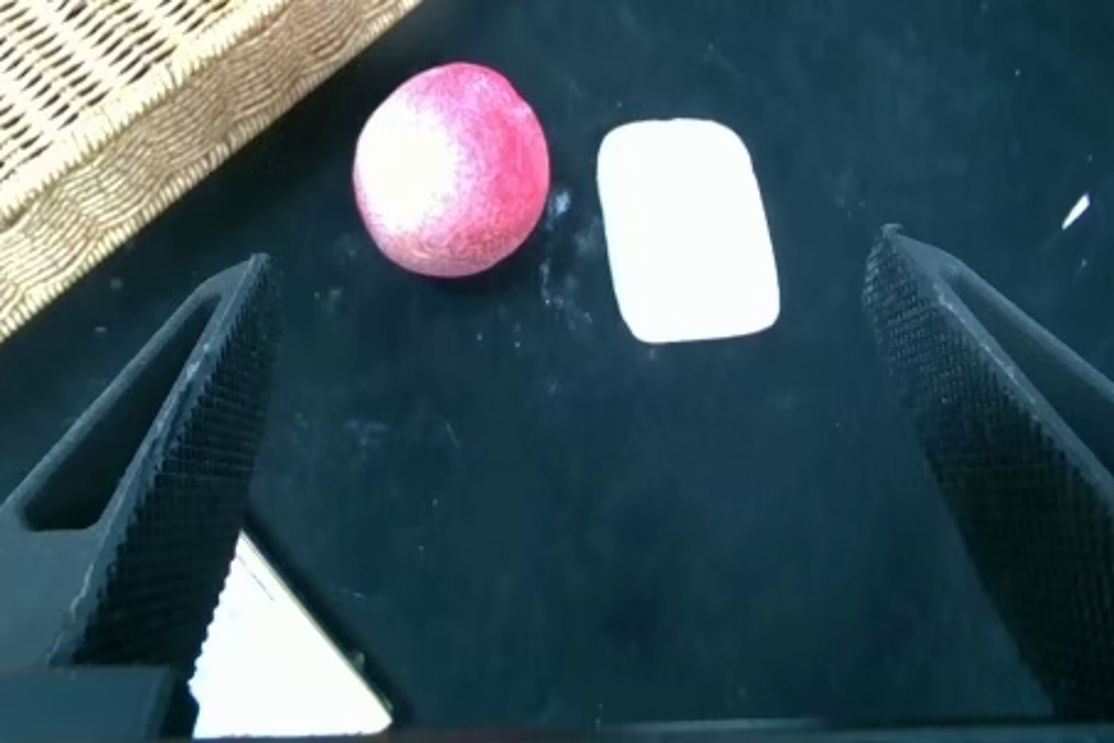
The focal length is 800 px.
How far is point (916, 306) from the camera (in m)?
0.107
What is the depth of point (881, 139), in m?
0.345
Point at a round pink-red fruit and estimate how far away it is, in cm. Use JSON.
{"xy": [451, 153], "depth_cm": 24.7}
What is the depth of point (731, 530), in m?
0.294
